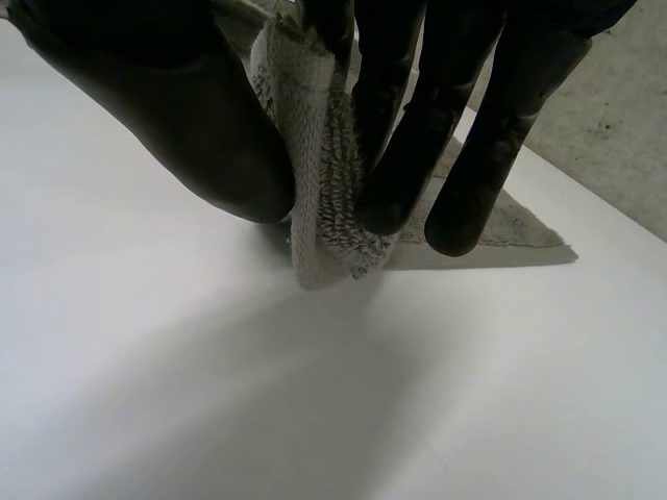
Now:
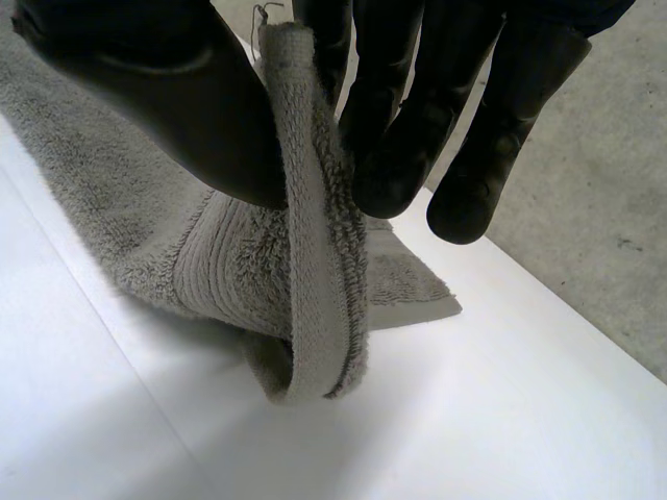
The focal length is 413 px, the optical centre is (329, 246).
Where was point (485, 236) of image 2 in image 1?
[607, 203]
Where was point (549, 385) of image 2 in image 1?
out of view
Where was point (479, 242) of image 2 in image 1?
[604, 209]
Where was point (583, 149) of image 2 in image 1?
out of view
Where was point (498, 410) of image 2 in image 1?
out of view
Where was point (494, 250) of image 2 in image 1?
[621, 218]
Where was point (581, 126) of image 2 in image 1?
out of view
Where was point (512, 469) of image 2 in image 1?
out of view
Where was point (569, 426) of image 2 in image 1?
out of view
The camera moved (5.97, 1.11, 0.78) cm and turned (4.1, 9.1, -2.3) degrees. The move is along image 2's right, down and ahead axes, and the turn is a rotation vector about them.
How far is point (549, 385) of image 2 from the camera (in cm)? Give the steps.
In image 1: out of view, so can't triangulate
Depth by eye: about 34.8 cm
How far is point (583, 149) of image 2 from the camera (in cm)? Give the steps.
In image 1: out of view, so can't triangulate
Depth by eye: about 52.4 cm
